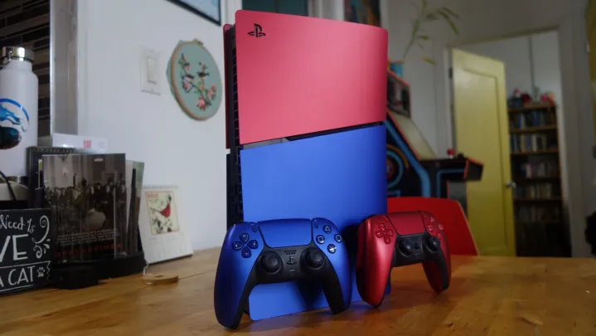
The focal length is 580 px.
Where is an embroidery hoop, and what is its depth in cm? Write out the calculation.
Location: (176, 87)
Edges: (181, 41), (200, 119)
Span in pixels = √((200 − 181)² + (119 − 41)²) = 80 px
Actual span ≈ 19.9 cm
Depth = focal length × actual span / span in pixels = 580 × 19.9 / 80 = 144.3 cm
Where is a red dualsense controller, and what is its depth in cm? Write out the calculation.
Location: (400, 251)
Edges: (356, 265), (446, 238)
Span in pixels = √((446 − 356)² + (265 − 238)²) = 94 px
Actual span ≈ 12.4 cm
Depth = focal length × actual span / span in pixels = 580 × 12.4 / 94 = 76.5 cm
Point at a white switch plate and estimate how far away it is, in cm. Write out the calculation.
Location: (150, 71)
Edges: (147, 48), (152, 94)
Span in pixels = √((152 − 147)² + (94 − 48)²) = 46 px
Actual span ≈ 10.6 cm
Depth = focal length × actual span / span in pixels = 580 × 10.6 / 46 = 133.7 cm
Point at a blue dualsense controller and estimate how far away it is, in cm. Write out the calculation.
Location: (280, 263)
Edges: (215, 275), (346, 250)
Span in pixels = √((346 − 215)² + (275 − 250)²) = 133 px
Actual span ≈ 16.1 cm
Depth = focal length × actual span / span in pixels = 580 × 16.1 / 133 = 70.2 cm
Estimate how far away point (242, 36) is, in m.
0.749
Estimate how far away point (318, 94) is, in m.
0.790
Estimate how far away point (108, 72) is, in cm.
124.8
